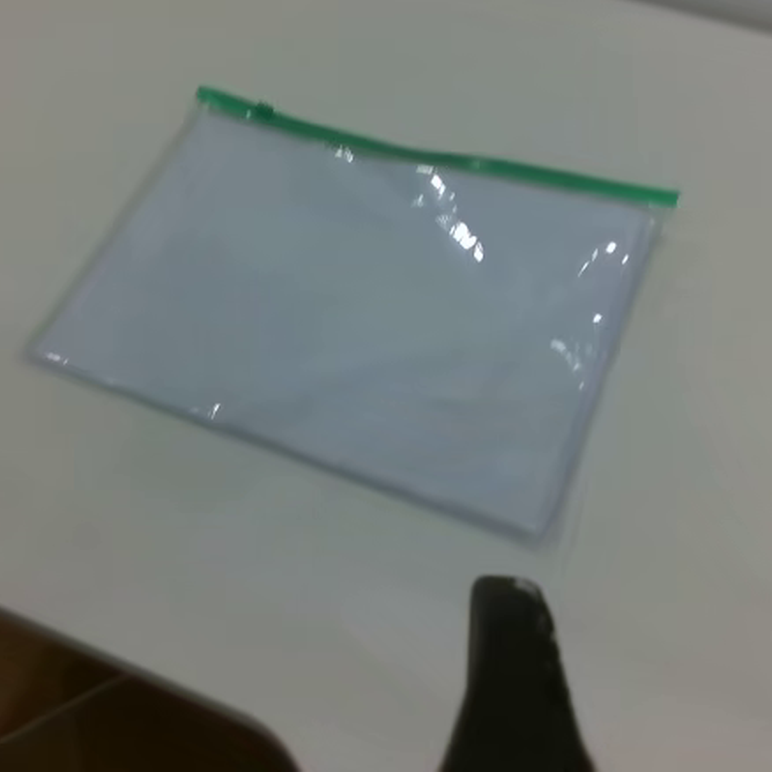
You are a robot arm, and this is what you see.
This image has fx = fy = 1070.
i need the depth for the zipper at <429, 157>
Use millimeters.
Roughly 692 millimeters from the viewpoint.
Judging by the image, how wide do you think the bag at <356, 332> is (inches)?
About 12.2 inches, judging by the image.
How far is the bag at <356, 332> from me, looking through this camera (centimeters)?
The camera is 61.9 centimeters from the bag at <356, 332>.
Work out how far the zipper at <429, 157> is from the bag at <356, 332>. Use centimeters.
About 14.4 centimeters apart.
